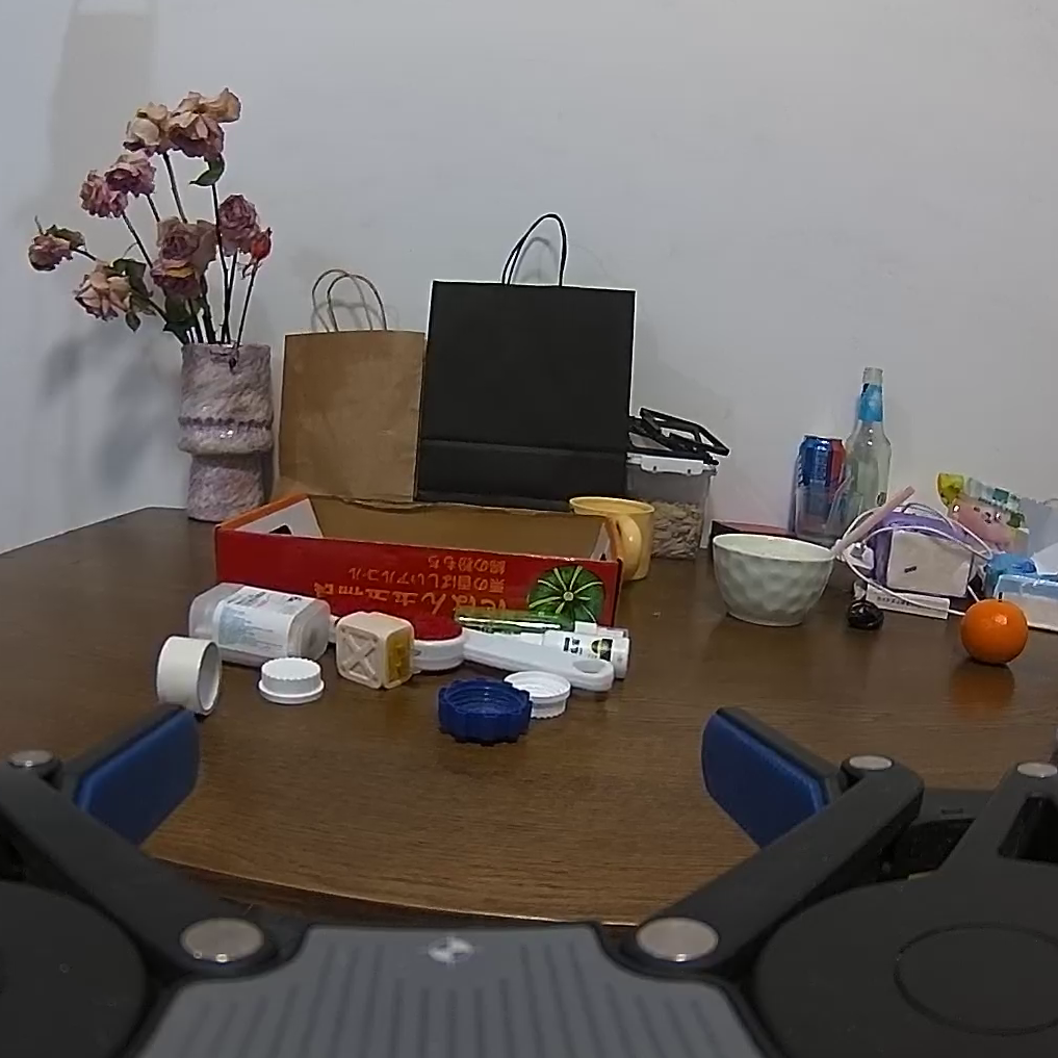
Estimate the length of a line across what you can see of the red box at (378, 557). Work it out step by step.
Actual span ≈ 32.5 cm
Edges: (215, 547), (619, 574)
Span in the image = √((619 − 215)² + (574 − 547)²) = 405 px
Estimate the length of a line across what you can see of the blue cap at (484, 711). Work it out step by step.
Actual span ≈ 5.2 cm
Edges: (438, 711), (531, 711)
Span in the image = 531 − 438 = 93 px
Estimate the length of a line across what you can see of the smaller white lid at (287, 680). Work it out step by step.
Actual span ≈ 4.0 cm
Edges: (259, 680), (323, 680)
Span in the image = 323 − 259 = 64 px
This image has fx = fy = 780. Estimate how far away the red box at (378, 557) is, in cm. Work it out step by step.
Distance from the camera = focal length × actual span / span in the image = 780 × 32.5 / 405 = 62.6 cm
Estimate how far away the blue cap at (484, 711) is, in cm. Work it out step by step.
Distance from the camera = focal length × actual span / span in the image = 780 × 5.2 / 93 = 43.6 cm
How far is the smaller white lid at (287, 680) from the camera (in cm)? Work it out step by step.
Distance from the camera = focal length × actual span / span in the image = 780 × 4.0 / 64 = 48.8 cm
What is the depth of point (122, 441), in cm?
115.1
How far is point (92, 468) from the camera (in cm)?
116.9
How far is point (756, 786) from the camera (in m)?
0.11
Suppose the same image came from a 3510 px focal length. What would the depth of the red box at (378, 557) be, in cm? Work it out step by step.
Distance from the camera = focal length × actual span / span in the image = 3510 × 32.5 / 405 = 281.7 cm
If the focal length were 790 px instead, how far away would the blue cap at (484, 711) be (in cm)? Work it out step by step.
Distance from the camera = focal length × actual span / span in the image = 790 × 5.2 / 93 = 44.2 cm
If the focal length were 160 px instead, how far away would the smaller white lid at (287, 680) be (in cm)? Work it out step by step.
Distance from the camera = focal length × actual span / span in the image = 160 × 4.0 / 64 = 10.0 cm
